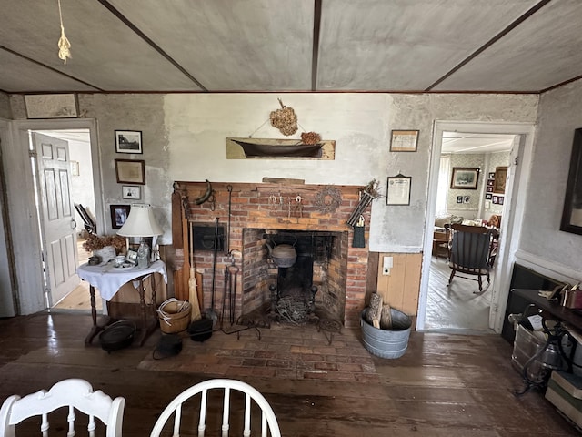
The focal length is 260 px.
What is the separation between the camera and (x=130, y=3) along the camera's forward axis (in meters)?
1.27

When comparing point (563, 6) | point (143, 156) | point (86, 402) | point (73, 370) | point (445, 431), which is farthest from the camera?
point (143, 156)

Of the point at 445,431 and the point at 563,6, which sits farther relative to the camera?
the point at 445,431

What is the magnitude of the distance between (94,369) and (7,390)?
1.65 feet

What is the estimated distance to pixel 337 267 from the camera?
290 centimetres

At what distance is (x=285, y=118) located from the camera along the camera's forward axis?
243 cm

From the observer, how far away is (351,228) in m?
2.63

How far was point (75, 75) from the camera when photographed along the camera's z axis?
7.04ft

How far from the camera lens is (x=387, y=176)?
8.32 ft

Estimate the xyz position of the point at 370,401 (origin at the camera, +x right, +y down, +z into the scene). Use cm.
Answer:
(56, 128, 185)

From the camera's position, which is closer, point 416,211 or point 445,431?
point 445,431

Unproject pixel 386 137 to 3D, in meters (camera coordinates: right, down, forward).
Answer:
(0.90, -0.76, 2.48)

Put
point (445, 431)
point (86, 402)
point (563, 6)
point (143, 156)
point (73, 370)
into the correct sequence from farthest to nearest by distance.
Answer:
1. point (143, 156)
2. point (73, 370)
3. point (445, 431)
4. point (563, 6)
5. point (86, 402)

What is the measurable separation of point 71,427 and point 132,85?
2.48 meters

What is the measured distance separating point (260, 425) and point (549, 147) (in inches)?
124

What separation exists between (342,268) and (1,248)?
3.55 m

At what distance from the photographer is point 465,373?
216 centimetres

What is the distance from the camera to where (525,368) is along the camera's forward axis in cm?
197

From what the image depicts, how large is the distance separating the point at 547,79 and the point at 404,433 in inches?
110

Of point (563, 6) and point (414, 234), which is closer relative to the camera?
point (563, 6)

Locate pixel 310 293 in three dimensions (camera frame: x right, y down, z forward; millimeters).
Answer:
(233, 893, 3152)

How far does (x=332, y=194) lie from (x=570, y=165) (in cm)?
188

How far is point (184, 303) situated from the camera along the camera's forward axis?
271cm
